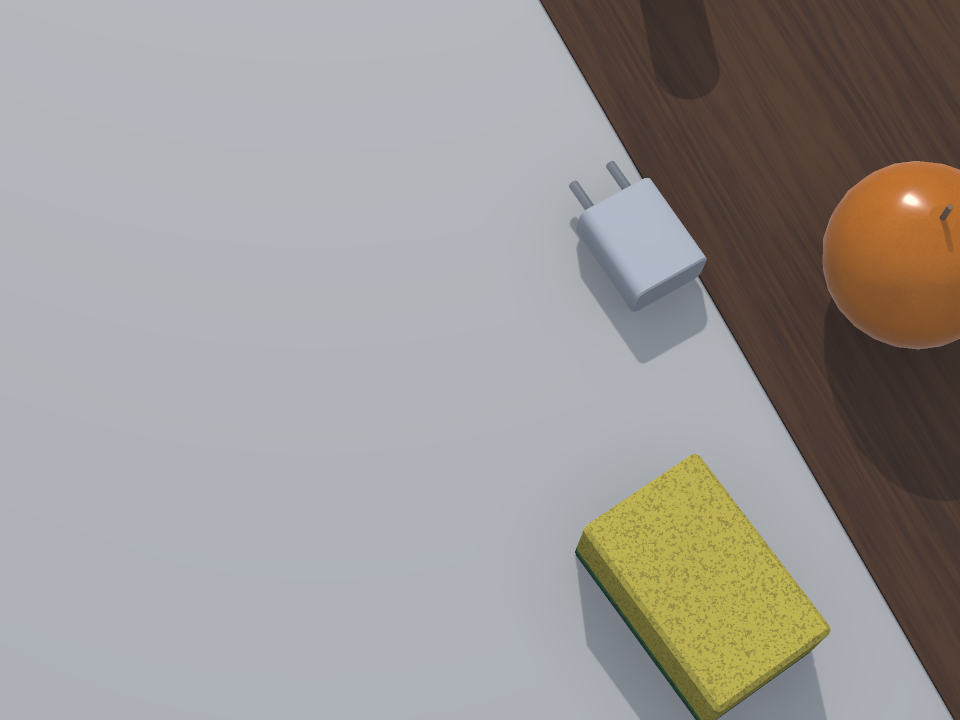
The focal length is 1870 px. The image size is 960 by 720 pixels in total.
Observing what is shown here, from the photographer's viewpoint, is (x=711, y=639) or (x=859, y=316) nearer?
(x=711, y=639)

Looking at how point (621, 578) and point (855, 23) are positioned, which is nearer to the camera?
point (621, 578)

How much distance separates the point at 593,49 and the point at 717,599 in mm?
264

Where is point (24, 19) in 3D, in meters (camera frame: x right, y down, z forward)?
(-0.202, -0.151, 0.829)

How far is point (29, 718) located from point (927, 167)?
1.364 feet

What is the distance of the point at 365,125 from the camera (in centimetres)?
82.0

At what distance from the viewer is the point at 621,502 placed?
0.730m

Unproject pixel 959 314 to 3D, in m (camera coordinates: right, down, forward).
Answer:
(0.191, -0.018, 0.745)

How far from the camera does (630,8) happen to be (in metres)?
0.848

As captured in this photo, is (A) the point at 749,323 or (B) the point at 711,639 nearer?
(B) the point at 711,639

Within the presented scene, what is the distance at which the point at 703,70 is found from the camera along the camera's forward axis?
83.9 cm

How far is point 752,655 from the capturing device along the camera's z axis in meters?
0.710

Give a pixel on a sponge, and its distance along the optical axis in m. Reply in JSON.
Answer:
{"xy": [700, 589], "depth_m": 0.718}

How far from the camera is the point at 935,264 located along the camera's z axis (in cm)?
73.6

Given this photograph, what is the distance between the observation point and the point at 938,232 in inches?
29.01

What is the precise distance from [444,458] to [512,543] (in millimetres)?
45

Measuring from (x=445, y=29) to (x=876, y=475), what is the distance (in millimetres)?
274

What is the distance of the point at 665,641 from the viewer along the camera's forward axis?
0.711 metres
